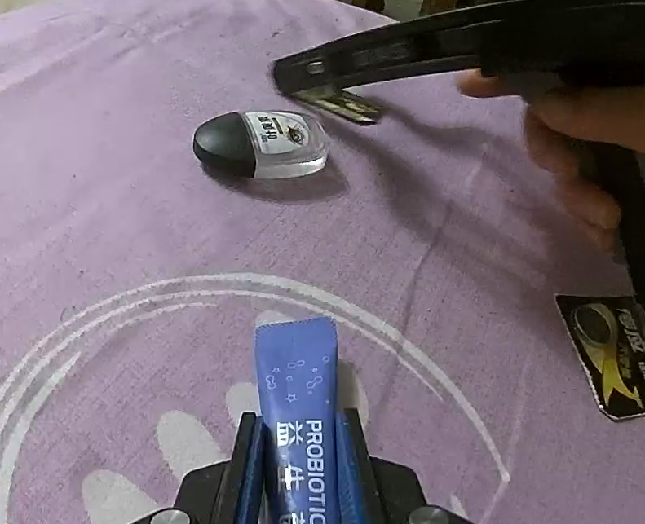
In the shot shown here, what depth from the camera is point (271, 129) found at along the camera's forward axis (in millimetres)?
188

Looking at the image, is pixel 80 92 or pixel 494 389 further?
pixel 80 92

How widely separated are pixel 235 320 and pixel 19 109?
138 millimetres

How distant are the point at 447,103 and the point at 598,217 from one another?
127mm

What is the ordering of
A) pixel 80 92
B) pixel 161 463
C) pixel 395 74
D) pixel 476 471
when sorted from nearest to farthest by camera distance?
pixel 161 463
pixel 476 471
pixel 395 74
pixel 80 92

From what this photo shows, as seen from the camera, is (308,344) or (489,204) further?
(489,204)

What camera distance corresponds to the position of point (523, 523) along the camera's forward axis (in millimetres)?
124

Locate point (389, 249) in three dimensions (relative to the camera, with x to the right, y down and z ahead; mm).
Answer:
(24, -5, 179)

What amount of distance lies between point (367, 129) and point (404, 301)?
0.322 ft

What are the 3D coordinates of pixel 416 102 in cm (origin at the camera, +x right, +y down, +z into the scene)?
(5.1, -8.7, 26.0)

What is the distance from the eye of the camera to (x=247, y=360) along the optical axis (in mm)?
135

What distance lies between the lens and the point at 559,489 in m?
0.134

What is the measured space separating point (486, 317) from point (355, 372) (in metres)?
0.058

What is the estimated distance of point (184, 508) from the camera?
0.081m

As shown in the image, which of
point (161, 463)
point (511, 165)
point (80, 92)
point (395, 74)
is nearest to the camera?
point (161, 463)

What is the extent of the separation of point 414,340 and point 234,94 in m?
0.139

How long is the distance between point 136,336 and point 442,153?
0.164 m

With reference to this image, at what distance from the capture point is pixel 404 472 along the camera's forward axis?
3.71 inches

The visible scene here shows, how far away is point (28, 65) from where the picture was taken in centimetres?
20.2

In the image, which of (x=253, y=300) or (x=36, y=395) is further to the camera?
(x=253, y=300)

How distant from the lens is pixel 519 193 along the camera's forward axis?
0.229 m

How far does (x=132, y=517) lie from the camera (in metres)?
0.099

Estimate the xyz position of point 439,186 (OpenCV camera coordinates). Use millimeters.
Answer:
(51, -33, 213)
